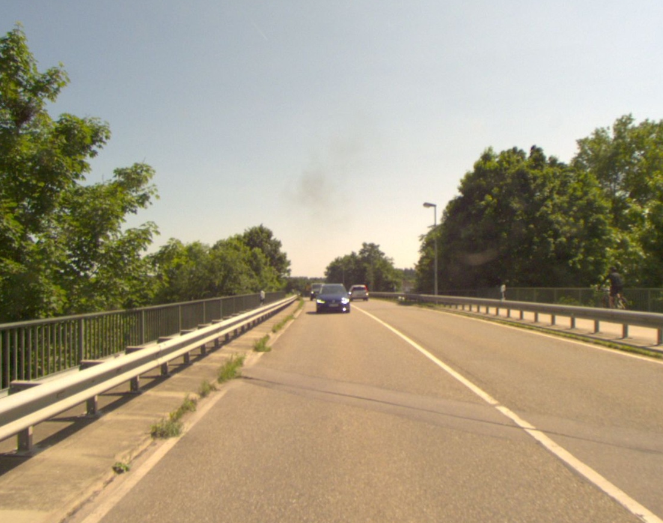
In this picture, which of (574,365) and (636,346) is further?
(636,346)

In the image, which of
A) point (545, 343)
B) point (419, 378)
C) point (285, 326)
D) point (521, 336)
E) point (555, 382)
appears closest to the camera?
point (555, 382)

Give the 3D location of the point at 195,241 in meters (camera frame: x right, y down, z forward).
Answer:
(-13.16, -1.87, 53.15)

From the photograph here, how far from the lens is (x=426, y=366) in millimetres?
9986

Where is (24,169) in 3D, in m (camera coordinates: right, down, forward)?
(-5.34, -1.59, 9.64)

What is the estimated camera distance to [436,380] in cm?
862

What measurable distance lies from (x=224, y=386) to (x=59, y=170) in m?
5.11

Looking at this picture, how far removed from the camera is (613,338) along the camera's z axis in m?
12.4

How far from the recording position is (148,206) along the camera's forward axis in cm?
1107

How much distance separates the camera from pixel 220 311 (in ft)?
57.9

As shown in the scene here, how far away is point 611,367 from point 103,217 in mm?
8790

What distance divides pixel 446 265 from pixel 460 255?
30.9 feet

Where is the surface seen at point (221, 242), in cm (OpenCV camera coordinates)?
(-1073, -176, 5339)

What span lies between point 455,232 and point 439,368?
3387 centimetres

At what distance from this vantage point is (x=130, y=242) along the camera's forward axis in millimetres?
10247

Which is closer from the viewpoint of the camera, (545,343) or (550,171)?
(545,343)

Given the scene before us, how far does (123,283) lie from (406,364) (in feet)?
19.4

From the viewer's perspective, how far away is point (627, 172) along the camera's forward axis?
53.0 metres

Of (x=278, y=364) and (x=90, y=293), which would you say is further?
(x=278, y=364)

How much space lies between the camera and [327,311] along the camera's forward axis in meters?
28.0

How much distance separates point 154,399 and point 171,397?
22 centimetres

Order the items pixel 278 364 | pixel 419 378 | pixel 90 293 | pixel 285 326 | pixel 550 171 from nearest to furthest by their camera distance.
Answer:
pixel 419 378, pixel 90 293, pixel 278 364, pixel 285 326, pixel 550 171

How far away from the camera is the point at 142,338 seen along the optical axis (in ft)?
33.5
